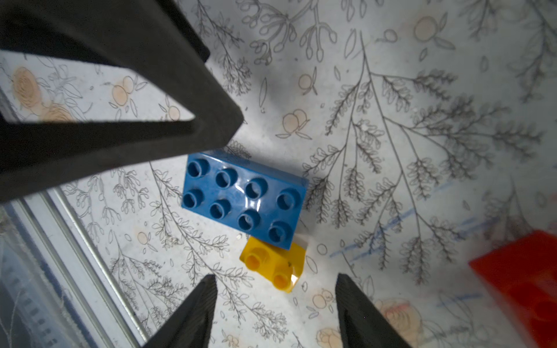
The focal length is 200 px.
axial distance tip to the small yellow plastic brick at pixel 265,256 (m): 0.01
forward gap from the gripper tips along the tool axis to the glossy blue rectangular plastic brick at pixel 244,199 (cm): 2
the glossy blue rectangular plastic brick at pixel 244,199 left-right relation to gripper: left
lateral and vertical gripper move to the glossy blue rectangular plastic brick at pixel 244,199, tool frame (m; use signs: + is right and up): (-0.02, 0.03)
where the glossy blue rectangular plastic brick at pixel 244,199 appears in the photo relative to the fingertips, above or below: above
